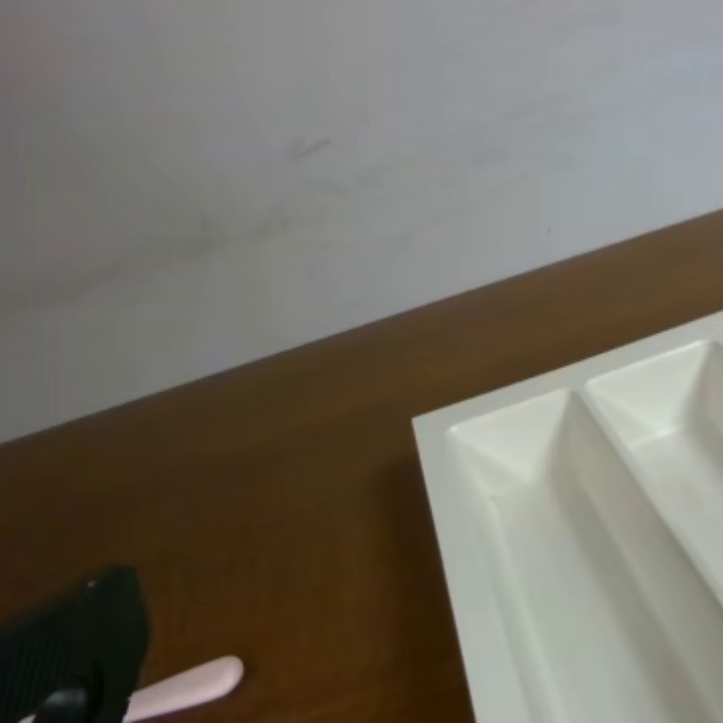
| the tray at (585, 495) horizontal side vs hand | right |
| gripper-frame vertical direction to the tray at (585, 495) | down |
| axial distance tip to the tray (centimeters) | 21.1 |
